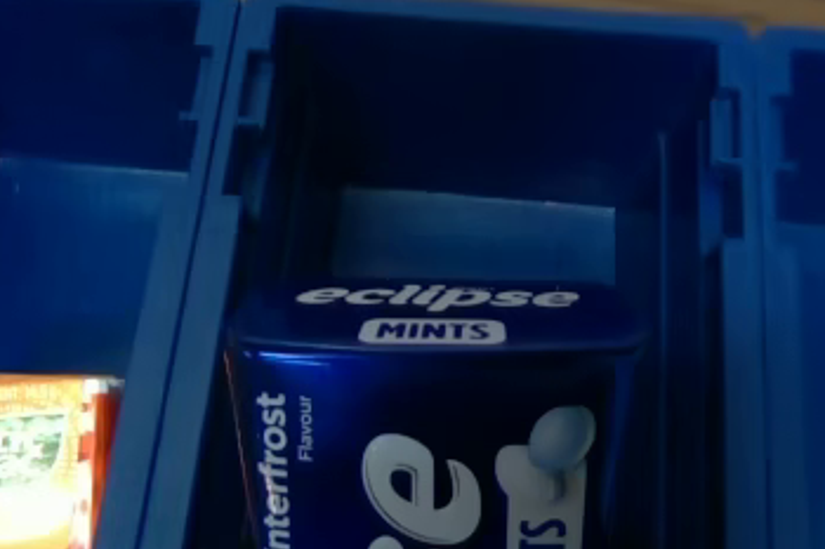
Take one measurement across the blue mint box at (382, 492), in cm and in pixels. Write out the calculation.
True size ~ 3.2 cm
Opposite edges: (248, 492), (616, 492)
Size in pixels = 616 - 248 = 368 px
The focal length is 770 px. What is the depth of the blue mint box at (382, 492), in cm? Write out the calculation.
Distance from the camera = focal length * true size / size in pixels = 770 * 3.2 / 368 = 6.7 cm
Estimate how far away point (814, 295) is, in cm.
21.8
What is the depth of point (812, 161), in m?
0.19
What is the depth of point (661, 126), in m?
0.18
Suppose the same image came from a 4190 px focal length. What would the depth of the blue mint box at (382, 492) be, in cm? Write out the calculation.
Distance from the camera = focal length * true size / size in pixels = 4190 * 3.2 / 368 = 36.4 cm
